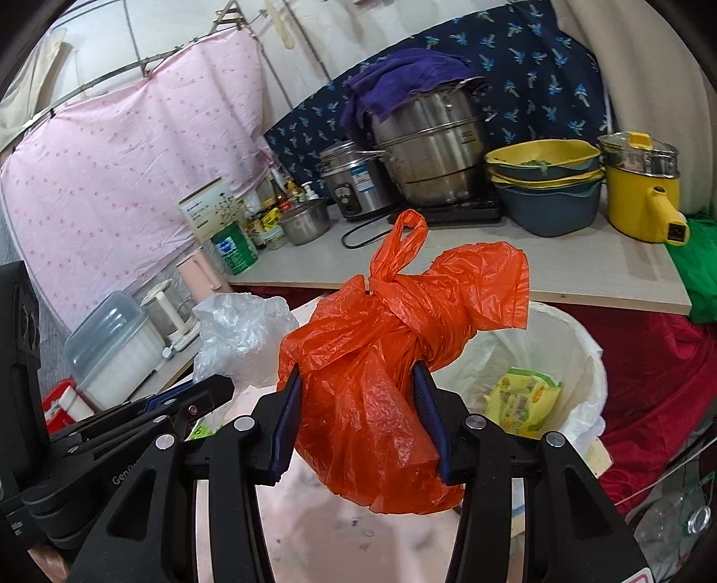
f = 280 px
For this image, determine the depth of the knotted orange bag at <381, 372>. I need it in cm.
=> ~9.4 cm.
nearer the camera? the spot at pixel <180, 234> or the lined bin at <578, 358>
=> The lined bin at <578, 358>.
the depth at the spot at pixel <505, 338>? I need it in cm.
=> ~37.1 cm.
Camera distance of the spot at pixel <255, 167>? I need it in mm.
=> ~1194 mm.
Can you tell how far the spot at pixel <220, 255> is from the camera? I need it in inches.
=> ~38.2 in.
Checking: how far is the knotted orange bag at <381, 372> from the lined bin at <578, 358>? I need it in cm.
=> ~30.1 cm.
